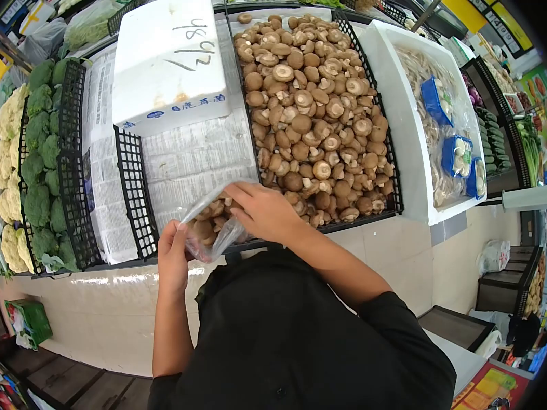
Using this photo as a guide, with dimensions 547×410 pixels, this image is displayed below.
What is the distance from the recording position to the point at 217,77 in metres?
0.36

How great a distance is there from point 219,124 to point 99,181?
15.10 inches

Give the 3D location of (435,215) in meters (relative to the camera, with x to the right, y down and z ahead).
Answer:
(0.436, 0.024, 0.442)

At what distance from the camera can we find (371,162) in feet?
1.62

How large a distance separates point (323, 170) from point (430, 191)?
298mm

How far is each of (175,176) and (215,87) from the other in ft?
0.91

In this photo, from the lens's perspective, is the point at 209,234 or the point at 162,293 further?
the point at 209,234

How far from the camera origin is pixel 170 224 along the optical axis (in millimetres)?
328

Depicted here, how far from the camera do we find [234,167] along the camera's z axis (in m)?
0.55

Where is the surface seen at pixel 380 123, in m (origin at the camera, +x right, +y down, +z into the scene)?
(0.293, -0.221, 0.486)

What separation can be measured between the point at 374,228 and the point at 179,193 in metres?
1.49

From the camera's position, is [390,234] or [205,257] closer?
[205,257]

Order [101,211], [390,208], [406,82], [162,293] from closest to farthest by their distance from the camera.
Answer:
1. [162,293]
2. [406,82]
3. [101,211]
4. [390,208]

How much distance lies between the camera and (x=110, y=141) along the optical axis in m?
0.46

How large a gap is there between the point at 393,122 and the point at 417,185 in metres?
0.19

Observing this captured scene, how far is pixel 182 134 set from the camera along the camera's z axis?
0.53m

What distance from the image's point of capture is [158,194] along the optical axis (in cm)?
52.6

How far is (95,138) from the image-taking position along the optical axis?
43.9 centimetres

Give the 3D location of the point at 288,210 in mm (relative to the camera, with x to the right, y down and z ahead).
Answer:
(26, 9, 354)

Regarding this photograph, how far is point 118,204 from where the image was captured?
46.8cm

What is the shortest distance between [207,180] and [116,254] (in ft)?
1.11

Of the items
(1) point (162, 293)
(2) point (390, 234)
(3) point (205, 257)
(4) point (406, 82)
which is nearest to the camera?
(1) point (162, 293)
